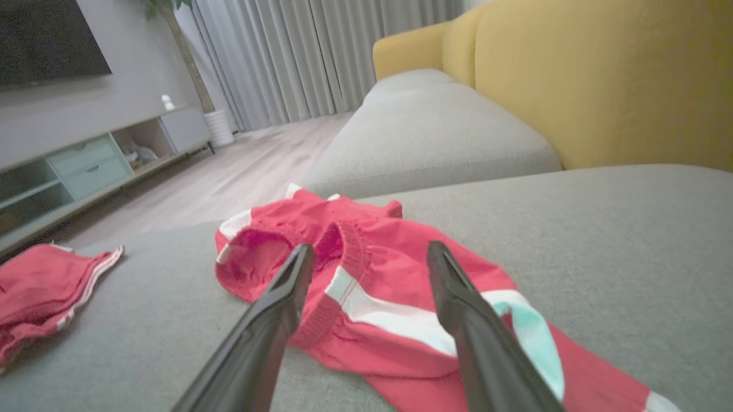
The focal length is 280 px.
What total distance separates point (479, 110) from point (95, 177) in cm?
228.1

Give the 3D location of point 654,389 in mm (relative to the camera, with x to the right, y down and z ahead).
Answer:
(147, 82, 135)

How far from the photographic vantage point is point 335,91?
11.244 feet

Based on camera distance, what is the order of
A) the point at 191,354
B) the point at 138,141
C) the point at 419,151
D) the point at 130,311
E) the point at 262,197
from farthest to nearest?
the point at 138,141 > the point at 262,197 > the point at 419,151 > the point at 130,311 > the point at 191,354

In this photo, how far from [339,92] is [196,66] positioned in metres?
1.53

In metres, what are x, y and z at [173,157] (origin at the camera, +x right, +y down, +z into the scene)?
(-1.640, -0.606, 2.354)

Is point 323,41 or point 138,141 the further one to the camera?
point 323,41

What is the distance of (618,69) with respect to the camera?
0.41 metres

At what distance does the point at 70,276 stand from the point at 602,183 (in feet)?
2.13

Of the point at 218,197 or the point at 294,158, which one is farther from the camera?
the point at 294,158

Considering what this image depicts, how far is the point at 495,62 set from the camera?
1008 mm

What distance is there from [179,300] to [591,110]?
66.7 cm

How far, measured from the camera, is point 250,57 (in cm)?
331.0

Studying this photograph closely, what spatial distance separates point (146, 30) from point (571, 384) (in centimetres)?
381.0

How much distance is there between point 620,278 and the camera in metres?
0.20

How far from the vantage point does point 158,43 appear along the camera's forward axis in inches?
105.30

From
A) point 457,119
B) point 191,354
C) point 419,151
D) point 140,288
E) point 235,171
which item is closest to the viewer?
point 191,354

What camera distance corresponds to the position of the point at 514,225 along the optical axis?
0.27m

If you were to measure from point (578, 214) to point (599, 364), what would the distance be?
176mm

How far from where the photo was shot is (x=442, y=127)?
0.69m

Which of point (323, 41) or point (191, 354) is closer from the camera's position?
point (191, 354)

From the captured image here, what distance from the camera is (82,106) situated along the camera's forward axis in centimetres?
198.9

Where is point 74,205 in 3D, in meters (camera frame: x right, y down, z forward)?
(-1.756, -0.141, 1.620)
